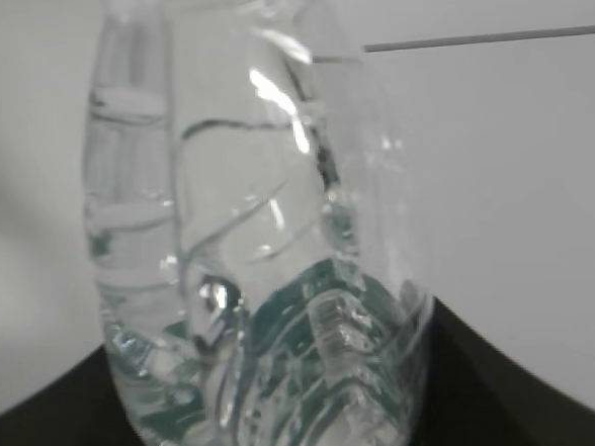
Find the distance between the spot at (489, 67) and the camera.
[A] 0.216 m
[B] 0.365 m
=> [B] 0.365 m
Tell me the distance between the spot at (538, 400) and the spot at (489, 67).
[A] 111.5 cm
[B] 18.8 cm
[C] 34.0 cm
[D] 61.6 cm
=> [C] 34.0 cm
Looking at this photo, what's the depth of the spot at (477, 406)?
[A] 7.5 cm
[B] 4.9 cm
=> [A] 7.5 cm
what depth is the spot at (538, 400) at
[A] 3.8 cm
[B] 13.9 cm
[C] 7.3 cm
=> [C] 7.3 cm
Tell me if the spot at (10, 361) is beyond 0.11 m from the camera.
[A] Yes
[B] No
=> [A] Yes
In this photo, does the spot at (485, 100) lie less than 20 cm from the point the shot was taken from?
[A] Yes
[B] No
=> [B] No
